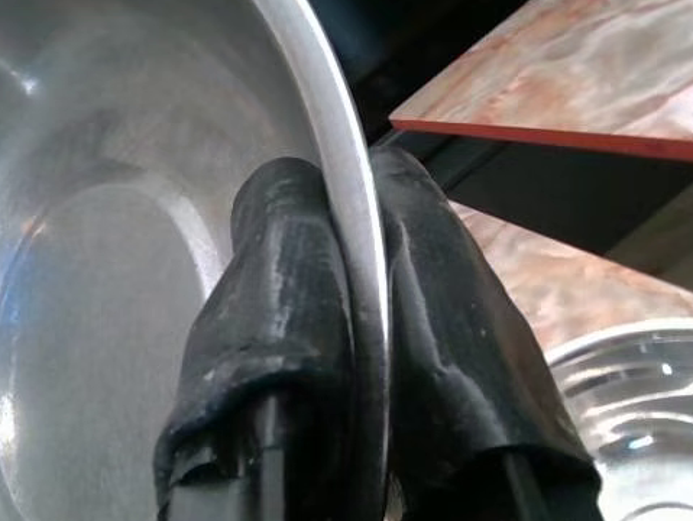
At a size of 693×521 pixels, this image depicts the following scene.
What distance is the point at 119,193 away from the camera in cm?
14.4

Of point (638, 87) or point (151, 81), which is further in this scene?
point (638, 87)

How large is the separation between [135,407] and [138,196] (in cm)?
5.0

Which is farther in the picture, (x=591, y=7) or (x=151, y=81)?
(x=591, y=7)

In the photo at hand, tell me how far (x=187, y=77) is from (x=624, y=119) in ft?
1.194

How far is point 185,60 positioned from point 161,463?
0.288 feet

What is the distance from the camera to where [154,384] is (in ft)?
0.399

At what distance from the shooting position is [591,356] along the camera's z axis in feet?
0.802

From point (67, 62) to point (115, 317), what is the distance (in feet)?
0.227

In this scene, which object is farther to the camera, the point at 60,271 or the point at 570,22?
the point at 570,22

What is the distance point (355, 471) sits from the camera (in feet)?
0.208

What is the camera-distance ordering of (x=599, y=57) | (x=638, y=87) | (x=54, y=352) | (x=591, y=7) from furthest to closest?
(x=591, y=7) > (x=599, y=57) > (x=638, y=87) > (x=54, y=352)

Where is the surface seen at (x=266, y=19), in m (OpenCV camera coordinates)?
(-0.011, -0.033, 0.080)

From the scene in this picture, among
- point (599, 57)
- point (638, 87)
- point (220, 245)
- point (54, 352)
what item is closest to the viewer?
point (220, 245)

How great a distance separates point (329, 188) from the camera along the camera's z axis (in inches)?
2.72

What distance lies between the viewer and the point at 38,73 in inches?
6.14

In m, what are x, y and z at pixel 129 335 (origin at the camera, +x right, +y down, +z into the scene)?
(-0.050, 0.017, 0.130)

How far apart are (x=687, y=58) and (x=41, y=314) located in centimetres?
44.3

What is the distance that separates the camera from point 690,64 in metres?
0.402

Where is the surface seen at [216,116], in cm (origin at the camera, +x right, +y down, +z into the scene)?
(-2.7, -3.0, 11.9)

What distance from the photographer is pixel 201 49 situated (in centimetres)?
11.6

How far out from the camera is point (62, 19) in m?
0.142

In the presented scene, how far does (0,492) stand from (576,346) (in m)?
0.224
